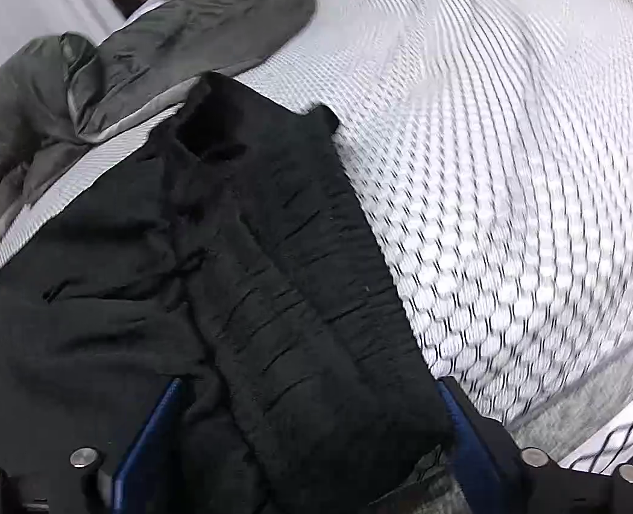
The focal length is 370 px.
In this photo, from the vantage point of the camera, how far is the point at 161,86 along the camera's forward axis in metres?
0.564

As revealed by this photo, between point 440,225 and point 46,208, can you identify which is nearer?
point 440,225

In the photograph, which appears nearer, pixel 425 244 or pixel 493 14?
pixel 425 244

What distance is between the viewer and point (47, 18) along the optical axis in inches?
44.24

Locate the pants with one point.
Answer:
(231, 264)

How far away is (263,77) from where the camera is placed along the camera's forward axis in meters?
0.425

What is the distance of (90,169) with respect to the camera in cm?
52.8

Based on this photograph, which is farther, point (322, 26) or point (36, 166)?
point (36, 166)

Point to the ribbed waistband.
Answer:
[309,306]

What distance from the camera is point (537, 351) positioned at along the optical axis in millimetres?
113

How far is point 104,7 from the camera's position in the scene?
123.1 centimetres

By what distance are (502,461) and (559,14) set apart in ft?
1.357

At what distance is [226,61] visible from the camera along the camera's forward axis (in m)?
0.498

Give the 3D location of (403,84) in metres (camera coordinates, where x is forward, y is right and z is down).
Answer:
(0.264, 0.069, -0.138)

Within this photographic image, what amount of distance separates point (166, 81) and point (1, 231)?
0.529 meters

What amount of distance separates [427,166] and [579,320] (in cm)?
11.1

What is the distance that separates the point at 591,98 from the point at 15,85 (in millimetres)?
1045

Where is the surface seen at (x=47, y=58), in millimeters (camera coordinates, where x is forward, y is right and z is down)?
(596, -617, -482)

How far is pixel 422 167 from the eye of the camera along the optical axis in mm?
188
